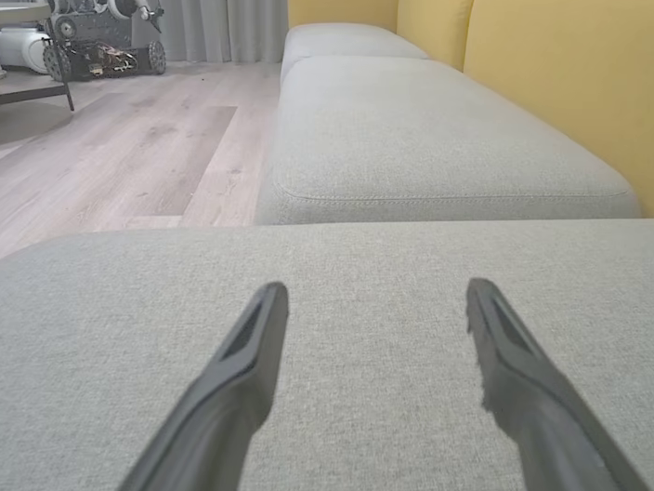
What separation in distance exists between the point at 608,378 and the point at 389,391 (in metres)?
0.13

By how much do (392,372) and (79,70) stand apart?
10.517 feet

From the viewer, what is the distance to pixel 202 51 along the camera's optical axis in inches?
137.85

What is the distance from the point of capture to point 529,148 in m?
0.68

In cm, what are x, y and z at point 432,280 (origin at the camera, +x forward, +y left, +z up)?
(34.0, -8.0, -2.6)

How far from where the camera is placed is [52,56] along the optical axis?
9.156ft

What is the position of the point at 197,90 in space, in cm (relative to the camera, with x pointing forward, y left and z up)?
(265.1, 72.1, 87.1)

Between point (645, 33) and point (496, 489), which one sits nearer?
point (496, 489)

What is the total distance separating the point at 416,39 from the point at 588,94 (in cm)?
144.4

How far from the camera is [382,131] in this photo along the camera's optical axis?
2.374 ft

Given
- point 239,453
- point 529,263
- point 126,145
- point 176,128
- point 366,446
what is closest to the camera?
point 239,453

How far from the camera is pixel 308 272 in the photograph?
0.36 metres

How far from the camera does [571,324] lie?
11.32 inches

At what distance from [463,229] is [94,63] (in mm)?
3075

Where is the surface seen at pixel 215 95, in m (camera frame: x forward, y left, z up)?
(2.578, 0.601, 0.824)

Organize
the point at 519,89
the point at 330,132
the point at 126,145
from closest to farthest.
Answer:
the point at 330,132, the point at 519,89, the point at 126,145

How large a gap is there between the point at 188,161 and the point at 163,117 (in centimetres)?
62.6

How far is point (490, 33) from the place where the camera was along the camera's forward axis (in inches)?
50.02

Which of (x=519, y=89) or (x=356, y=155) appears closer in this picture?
(x=356, y=155)

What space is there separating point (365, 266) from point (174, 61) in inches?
140.67

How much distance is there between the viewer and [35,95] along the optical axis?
7.065 ft

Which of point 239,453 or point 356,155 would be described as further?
point 356,155

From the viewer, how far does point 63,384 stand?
27.1cm
